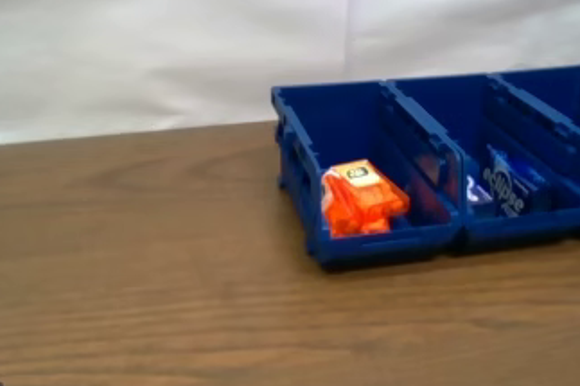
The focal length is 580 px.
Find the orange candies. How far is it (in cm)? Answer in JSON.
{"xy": [363, 196], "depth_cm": 41.0}
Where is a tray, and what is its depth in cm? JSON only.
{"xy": [491, 155], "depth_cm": 48.3}
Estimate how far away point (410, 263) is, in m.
0.410
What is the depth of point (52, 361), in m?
0.335
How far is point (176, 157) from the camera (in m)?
0.554
